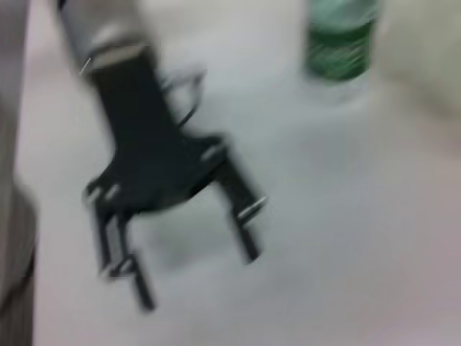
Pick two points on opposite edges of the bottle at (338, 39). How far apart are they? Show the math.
True size ≈ 5.1 cm
Opposite edges: (307, 38), (369, 41)
Apparent size = sqrt((369 - 307)^2 + (41 - 38)^2) = 62 px
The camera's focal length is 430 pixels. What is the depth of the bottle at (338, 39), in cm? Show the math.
Depth = focal length * true size / apparent size = 430 * 5.1 / 62 = 35.4 cm
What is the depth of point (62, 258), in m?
0.36
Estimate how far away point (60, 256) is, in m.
0.36
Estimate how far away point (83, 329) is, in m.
0.32
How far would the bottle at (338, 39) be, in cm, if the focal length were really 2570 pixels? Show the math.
Depth = focal length * true size / apparent size = 2570 * 5.1 / 62 = 211.4 cm
